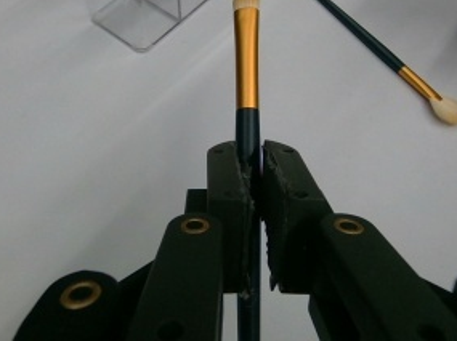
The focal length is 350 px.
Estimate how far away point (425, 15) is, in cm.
28.9
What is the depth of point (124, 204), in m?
0.210
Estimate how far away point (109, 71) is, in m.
0.253
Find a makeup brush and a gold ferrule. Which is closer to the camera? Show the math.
Makeup brush: at (448, 108), depth ≈ 24.0 cm
Gold ferrule: at (246, 16), depth ≈ 9.5 cm
Depths: 9.5 < 24.0
Closer: gold ferrule
